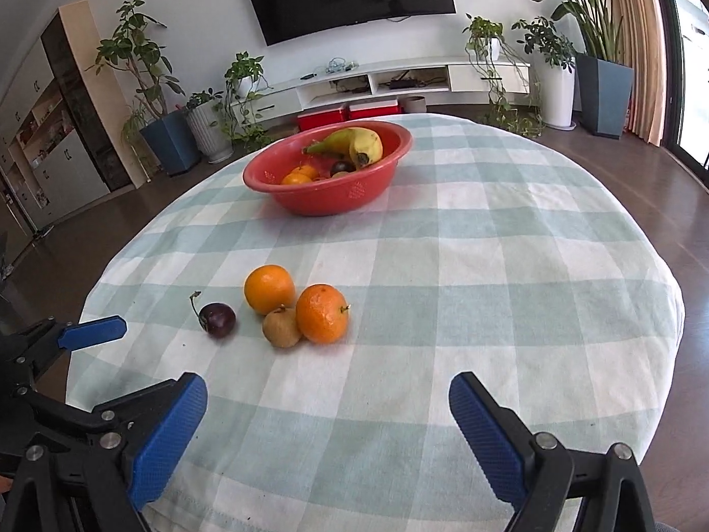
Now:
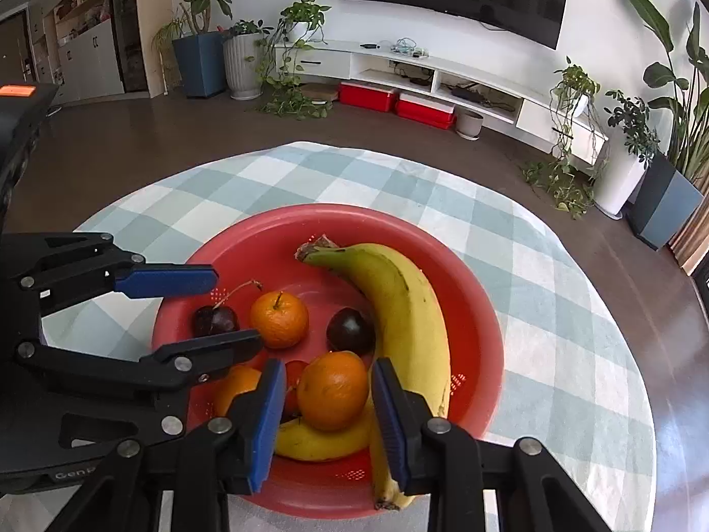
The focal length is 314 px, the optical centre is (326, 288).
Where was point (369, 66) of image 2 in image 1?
[315, 94]
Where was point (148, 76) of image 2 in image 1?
[128, 170]
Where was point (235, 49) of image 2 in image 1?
[198, 120]
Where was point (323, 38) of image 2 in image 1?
[267, 84]
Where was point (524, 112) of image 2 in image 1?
[453, 76]
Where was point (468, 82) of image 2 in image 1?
[399, 73]
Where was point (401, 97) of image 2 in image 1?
[351, 108]
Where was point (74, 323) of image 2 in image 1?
[178, 240]
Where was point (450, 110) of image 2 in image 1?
[395, 102]
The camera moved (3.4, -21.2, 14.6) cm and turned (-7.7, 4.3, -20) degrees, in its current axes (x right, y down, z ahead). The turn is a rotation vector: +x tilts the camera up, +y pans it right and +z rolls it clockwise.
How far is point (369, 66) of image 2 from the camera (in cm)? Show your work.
Match in image 1: (315, 94)
Lens distortion: too large to triangulate
Depth ~ 166.5 cm
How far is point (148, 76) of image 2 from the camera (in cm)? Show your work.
Match in image 1: (128, 170)
Lens distortion: too large to triangulate
Depth ~ 202.0 cm
